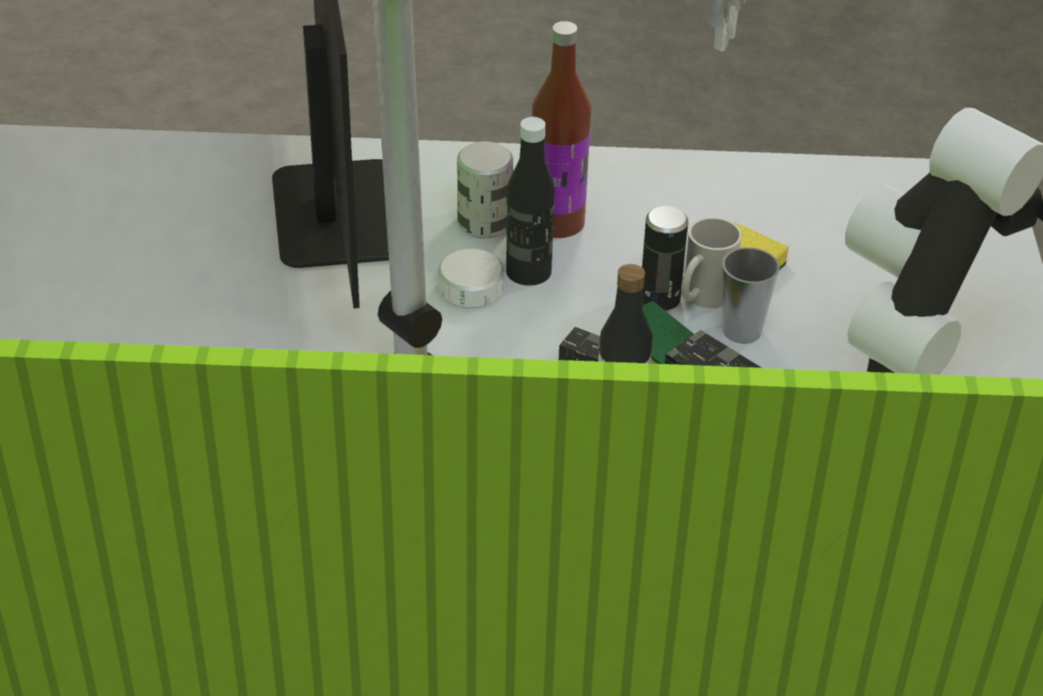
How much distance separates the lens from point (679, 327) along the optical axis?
2247 millimetres

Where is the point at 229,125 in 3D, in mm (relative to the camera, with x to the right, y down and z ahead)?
(-644, -491, 4016)

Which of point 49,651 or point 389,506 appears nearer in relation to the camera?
point 389,506

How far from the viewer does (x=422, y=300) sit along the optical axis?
2.102 metres

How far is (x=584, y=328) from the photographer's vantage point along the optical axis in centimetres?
229.4

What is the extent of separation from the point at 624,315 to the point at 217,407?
2.379ft

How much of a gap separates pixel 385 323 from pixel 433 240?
0.316m

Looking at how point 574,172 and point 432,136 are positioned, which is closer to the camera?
point 574,172

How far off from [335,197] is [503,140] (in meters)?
1.556

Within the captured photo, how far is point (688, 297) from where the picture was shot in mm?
2290

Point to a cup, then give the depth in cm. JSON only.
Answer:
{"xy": [747, 292], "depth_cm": 221.2}

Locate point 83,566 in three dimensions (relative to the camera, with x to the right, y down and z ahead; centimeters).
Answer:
(-36.9, 18.4, 153.4)

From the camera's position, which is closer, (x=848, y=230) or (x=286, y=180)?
(x=848, y=230)

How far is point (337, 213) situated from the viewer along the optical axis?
2445 mm

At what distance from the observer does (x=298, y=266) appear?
2368 mm

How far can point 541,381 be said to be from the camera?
4.511 ft

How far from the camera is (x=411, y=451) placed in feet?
4.691

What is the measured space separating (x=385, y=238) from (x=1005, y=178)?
0.858 meters
